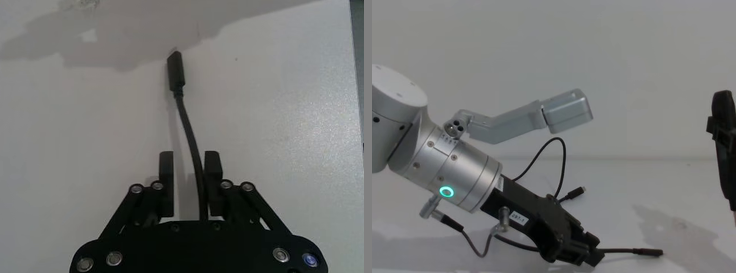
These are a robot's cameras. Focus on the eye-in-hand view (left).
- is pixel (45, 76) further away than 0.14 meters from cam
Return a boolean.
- true
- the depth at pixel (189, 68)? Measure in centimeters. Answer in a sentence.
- The camera is separated from pixel (189, 68) by 21.7 centimeters.
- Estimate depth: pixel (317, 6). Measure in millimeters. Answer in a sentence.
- The range from the camera to pixel (317, 6) is 229 millimeters.
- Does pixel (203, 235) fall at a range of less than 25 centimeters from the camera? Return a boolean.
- true
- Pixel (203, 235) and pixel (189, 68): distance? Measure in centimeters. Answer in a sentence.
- distance from pixel (203, 235) to pixel (189, 68) is roughly 13.8 centimeters
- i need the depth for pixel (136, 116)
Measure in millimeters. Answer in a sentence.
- The depth of pixel (136, 116) is 208 millimeters.
